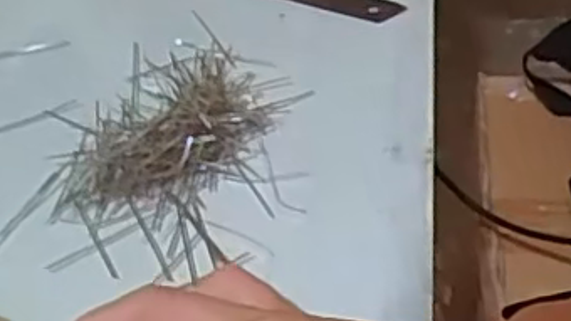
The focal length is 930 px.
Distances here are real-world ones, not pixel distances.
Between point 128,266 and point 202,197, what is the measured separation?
1.58 inches

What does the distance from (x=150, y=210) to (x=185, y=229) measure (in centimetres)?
1.7

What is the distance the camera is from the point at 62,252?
0.35 meters

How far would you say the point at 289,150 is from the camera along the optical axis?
380mm

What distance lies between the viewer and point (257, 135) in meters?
0.39

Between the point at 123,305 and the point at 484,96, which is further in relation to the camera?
the point at 484,96

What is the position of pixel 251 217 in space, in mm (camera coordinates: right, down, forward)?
(-13, 22, 356)

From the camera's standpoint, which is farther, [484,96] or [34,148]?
[484,96]

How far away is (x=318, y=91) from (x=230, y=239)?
8.8cm

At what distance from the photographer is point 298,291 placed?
13.13 inches

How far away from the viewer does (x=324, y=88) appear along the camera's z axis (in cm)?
40.6

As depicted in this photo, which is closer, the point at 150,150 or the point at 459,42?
the point at 150,150

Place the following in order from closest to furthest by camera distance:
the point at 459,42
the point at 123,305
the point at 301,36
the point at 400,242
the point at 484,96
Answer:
the point at 123,305, the point at 400,242, the point at 301,36, the point at 484,96, the point at 459,42

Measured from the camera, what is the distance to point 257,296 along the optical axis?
291 mm

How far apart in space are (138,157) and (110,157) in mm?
11

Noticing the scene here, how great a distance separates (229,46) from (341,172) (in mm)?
89

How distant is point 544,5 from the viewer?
5.816 feet

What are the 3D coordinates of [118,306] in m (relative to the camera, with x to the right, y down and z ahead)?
(-0.049, 0.043, 0.281)

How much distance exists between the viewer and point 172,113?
1.284ft

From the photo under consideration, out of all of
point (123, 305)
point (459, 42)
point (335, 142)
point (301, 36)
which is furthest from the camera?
point (459, 42)

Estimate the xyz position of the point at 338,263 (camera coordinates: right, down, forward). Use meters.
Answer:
(0.019, 0.037, 0.340)

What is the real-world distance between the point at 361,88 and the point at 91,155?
0.12 meters

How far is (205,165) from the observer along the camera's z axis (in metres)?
0.37
